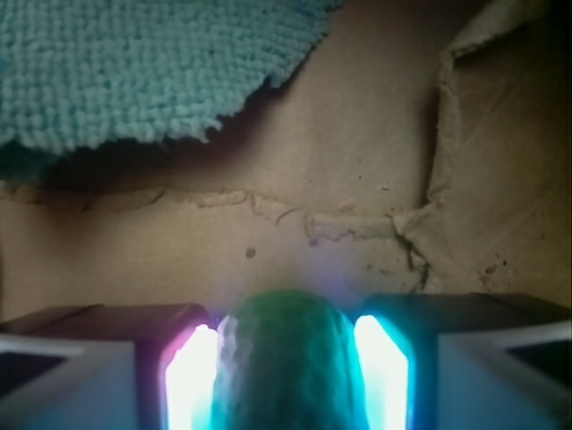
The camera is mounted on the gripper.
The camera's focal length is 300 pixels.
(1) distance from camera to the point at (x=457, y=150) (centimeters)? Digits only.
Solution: 6.4
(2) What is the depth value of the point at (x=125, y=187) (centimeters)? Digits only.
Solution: 6.6
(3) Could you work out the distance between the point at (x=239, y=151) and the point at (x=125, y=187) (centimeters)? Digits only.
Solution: 2.7
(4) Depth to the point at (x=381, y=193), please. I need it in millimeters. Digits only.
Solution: 69
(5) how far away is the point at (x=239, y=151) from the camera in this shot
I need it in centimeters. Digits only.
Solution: 6.7
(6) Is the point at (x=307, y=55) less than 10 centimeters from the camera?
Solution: yes
